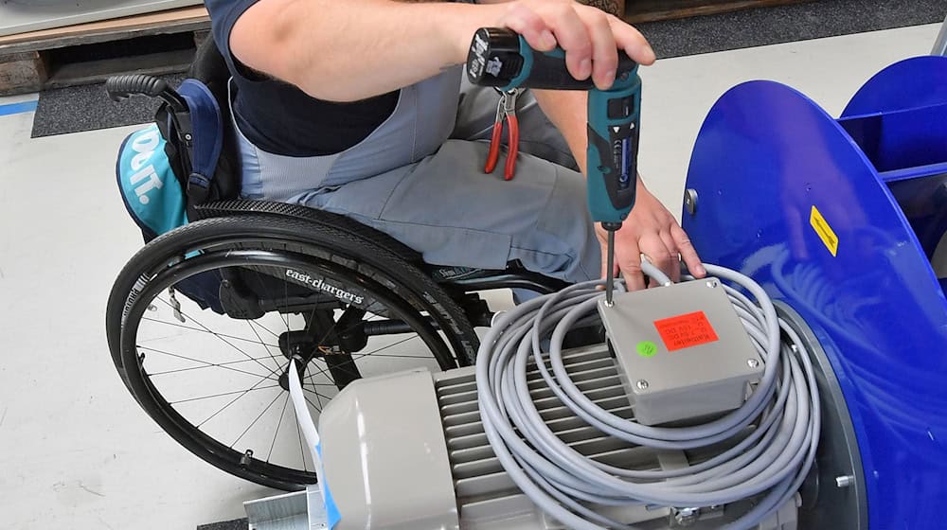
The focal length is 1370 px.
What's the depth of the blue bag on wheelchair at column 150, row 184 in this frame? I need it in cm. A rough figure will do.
198 cm
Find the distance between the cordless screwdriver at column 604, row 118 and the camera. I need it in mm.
1524 mm
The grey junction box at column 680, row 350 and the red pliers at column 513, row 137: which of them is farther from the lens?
the red pliers
